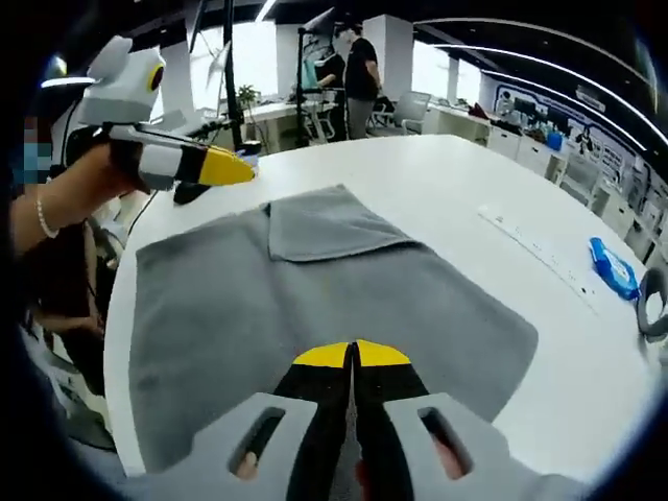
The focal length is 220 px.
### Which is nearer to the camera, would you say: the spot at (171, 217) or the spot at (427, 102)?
the spot at (171, 217)

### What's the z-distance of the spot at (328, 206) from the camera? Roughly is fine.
0.32 m

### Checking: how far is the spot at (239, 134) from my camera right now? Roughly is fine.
0.68 m

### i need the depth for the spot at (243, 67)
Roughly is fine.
2.78 m

